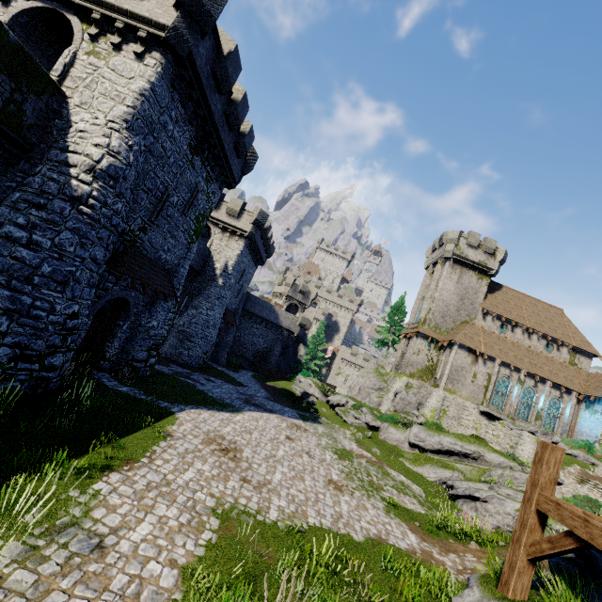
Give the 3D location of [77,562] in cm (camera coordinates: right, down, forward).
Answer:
(-383, 447, 516)

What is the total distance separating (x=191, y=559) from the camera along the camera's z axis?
240 inches

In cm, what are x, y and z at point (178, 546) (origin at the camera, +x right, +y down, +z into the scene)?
(-256, 512, 629)

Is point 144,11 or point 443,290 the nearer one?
point 144,11

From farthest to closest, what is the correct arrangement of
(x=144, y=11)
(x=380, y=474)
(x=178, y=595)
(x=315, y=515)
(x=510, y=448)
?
(x=510, y=448) > (x=380, y=474) > (x=144, y=11) > (x=315, y=515) > (x=178, y=595)

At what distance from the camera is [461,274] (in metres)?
39.0

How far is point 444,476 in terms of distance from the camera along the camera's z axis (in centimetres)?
2070

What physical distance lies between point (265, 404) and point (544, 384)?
31835 millimetres

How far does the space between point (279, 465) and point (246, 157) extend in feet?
64.3

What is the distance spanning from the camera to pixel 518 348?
35.6 metres

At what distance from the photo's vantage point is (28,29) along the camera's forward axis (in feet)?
41.0

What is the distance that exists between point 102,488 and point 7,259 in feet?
25.4

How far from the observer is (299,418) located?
23.9 m

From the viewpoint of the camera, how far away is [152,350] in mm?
19172

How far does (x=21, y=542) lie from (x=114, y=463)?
3.65 meters

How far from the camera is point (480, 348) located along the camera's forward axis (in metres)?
34.2

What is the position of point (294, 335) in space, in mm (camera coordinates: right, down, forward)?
(-1025, 5757, 50469)

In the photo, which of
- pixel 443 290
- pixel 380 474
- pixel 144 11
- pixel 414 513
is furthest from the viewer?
pixel 443 290

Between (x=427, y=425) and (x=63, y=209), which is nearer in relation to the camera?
(x=63, y=209)

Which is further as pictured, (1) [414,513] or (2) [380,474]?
(2) [380,474]

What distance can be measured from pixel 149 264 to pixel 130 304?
2.42 metres

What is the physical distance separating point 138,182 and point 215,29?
293 inches

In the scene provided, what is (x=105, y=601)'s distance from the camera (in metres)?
4.68
